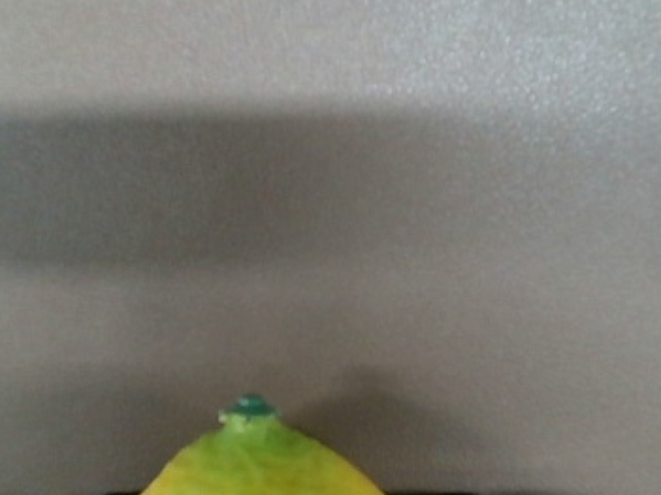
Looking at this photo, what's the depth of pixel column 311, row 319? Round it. approximately 14 cm
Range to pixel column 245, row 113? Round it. approximately 13 cm
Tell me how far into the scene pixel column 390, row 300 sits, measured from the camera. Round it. approximately 13 cm
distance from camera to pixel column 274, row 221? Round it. approximately 13 cm
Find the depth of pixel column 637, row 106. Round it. approximately 13 cm
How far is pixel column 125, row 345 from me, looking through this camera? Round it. approximately 14 cm
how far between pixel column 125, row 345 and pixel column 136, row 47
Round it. approximately 5 cm
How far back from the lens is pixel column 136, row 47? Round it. approximately 13 cm
